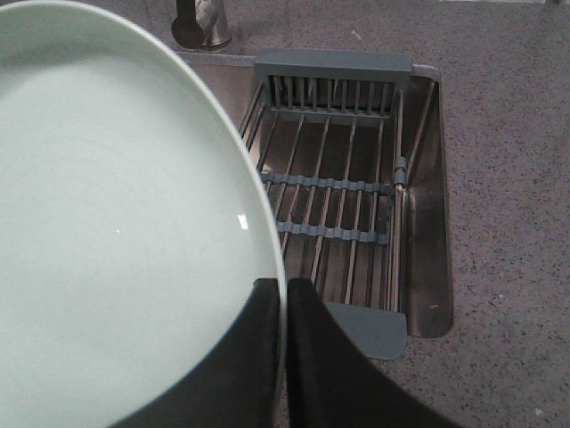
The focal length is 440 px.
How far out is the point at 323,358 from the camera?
0.078 metres

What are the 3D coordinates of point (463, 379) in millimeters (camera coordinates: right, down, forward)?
(114, 114, 283)

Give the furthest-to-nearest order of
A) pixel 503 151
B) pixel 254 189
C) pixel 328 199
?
pixel 328 199, pixel 503 151, pixel 254 189

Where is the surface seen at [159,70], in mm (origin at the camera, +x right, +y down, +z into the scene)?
(-44, -46, 157)

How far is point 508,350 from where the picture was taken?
29.3 centimetres

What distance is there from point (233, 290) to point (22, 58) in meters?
0.116

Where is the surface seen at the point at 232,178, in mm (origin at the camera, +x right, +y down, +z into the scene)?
(-18, -7, 156)

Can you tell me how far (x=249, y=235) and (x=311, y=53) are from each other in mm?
456

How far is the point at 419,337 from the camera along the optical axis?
30.4 centimetres

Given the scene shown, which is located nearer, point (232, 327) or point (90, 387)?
point (232, 327)

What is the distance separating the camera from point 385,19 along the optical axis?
61.5 centimetres

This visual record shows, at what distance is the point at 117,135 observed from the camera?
0.541 feet

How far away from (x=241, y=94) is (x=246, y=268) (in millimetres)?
488

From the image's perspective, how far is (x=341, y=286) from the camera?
16.73 inches

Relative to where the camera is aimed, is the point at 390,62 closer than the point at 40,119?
No

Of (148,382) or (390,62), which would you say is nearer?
(148,382)

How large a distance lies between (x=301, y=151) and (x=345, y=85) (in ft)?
0.325

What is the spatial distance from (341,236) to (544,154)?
0.205 m

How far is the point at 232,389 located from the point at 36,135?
143 mm

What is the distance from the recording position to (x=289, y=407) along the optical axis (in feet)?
0.340

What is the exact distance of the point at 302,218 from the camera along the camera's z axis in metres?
0.491

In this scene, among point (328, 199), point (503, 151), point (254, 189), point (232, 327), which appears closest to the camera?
point (232, 327)

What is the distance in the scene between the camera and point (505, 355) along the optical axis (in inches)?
11.48
